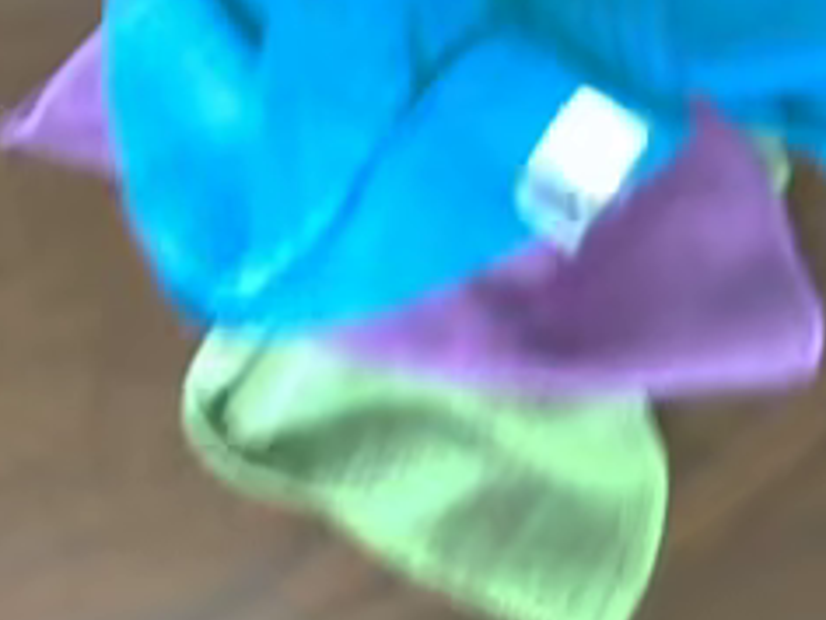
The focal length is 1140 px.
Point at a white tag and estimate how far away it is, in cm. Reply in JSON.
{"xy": [593, 145], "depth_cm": 29.3}
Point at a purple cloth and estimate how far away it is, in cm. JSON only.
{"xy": [677, 310], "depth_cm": 30.7}
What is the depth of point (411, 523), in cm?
32.2
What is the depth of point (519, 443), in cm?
31.4
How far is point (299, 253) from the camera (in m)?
0.299
